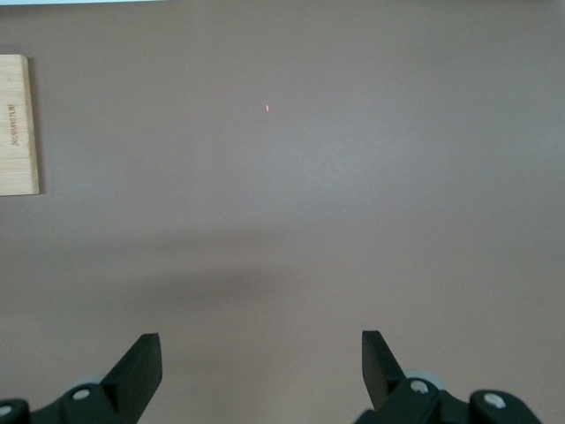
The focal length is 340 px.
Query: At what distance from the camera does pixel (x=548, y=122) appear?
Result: 614 mm from the camera.
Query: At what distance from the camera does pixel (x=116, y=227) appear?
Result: 612 mm from the camera.
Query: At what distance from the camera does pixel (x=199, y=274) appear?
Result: 621 mm from the camera.
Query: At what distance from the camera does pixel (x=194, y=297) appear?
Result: 624 mm from the camera.
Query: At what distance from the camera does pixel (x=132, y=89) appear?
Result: 596 mm from the camera.
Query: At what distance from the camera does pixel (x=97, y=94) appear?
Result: 595 mm from the camera.
